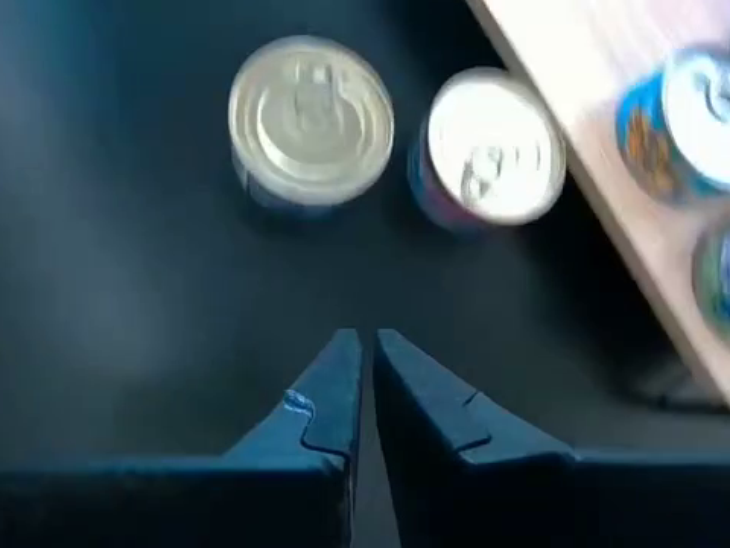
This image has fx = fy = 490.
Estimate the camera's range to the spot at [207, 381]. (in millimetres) Maybe 252 mm.
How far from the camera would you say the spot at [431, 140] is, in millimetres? The spot at [431, 140] sits about 271 mm away.
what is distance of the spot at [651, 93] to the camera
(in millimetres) It's 282 mm away.
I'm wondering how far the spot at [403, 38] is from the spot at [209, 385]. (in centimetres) ~25.0 cm
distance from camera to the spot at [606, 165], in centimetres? Around 30.3 cm.
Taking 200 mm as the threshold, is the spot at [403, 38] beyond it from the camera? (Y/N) Y
